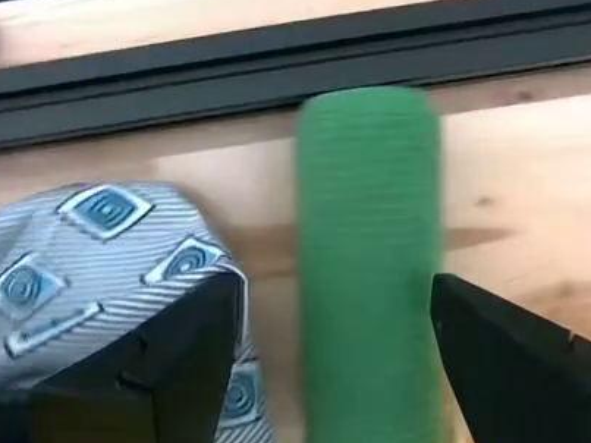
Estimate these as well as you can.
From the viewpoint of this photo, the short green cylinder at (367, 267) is 4.5 in away.
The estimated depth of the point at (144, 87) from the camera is 5.1 in.
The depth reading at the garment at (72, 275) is 4.9 in.
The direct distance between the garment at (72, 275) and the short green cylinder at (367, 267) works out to 3.0 in.
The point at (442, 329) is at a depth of 3.9 in.
